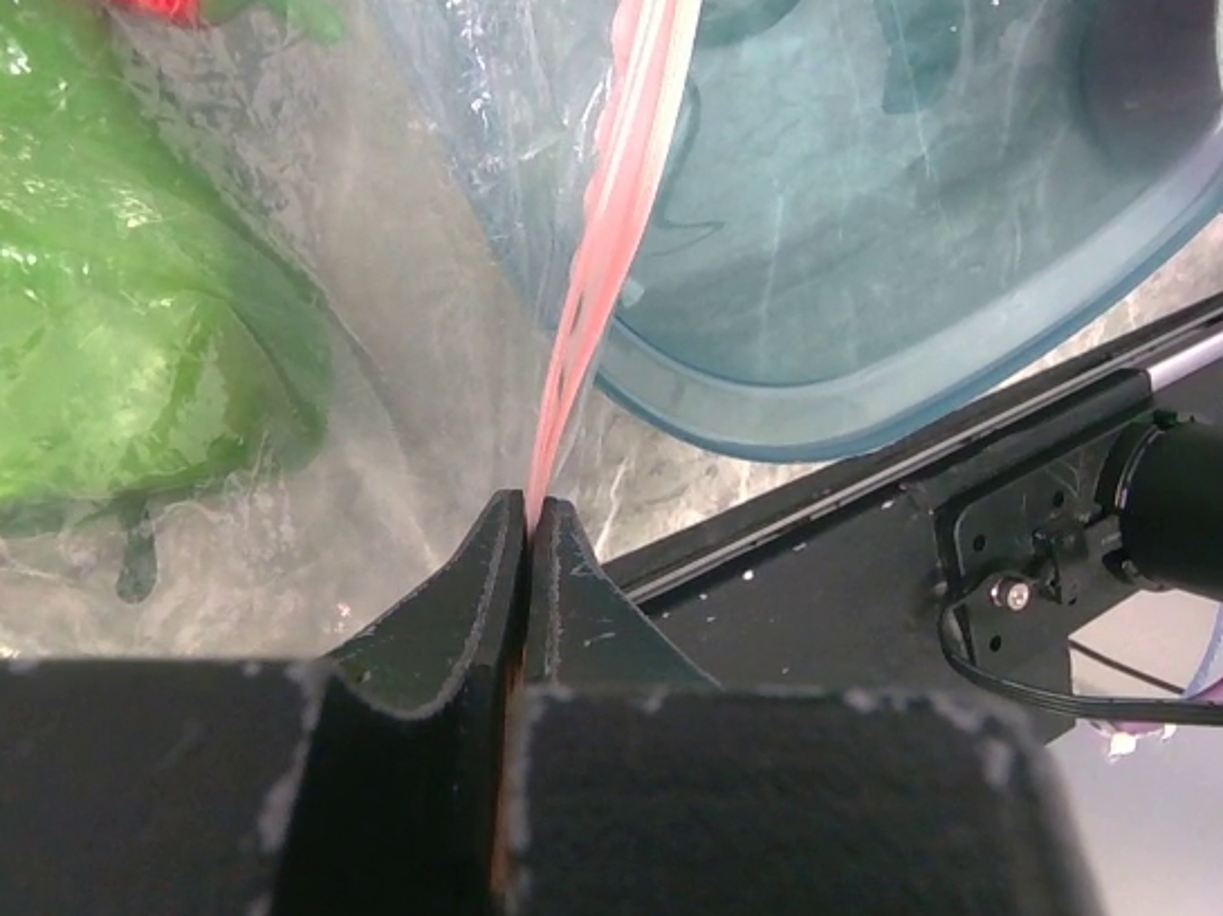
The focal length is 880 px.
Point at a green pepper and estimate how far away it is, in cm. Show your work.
Position in the image: (86, 337)
Edge pixels: (96, 5), (96, 508)
Size in pixels = 508 - 5 = 503 px
Physical size: about 11.0 cm
Distance = focal length * physical size / size in pixels = 880 * 11.0 / 503 = 19.2 cm
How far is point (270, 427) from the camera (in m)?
0.212
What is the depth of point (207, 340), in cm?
20.3
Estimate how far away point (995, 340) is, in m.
0.207
